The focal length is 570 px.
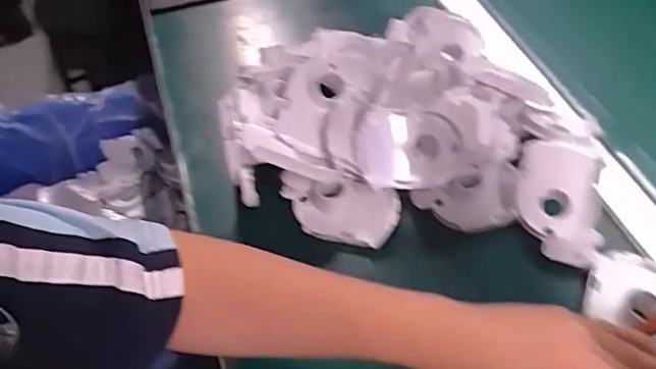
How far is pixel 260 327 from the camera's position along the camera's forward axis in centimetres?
35.9

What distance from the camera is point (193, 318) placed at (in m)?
0.364

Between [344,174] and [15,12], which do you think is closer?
[344,174]

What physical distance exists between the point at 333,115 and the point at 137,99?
0.410 m

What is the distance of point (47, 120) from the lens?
2.583ft

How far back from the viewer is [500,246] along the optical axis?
0.468 meters

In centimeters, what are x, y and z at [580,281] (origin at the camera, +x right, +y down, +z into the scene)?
(20.1, 7.7, 45.3)

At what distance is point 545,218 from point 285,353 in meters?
0.242

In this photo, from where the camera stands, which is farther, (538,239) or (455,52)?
(455,52)

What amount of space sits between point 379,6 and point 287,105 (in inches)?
12.07

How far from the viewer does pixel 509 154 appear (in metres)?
0.474

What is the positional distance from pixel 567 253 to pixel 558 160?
0.078 m

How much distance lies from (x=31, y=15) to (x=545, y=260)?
1564 mm

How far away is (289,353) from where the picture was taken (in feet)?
1.186

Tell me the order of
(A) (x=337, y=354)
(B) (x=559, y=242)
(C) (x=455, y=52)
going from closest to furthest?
(A) (x=337, y=354) → (B) (x=559, y=242) → (C) (x=455, y=52)

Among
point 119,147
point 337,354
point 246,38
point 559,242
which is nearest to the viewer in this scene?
point 337,354

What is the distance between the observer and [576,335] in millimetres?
302

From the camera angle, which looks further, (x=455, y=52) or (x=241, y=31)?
(x=241, y=31)

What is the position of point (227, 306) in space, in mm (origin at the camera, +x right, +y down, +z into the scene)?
(-64, 78, 364)

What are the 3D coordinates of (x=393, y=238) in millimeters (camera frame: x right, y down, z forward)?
(55, 45, 476)

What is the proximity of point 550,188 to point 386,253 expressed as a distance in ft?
0.486

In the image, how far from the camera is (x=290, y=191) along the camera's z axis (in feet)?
1.608

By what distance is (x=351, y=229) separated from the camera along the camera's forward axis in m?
0.468
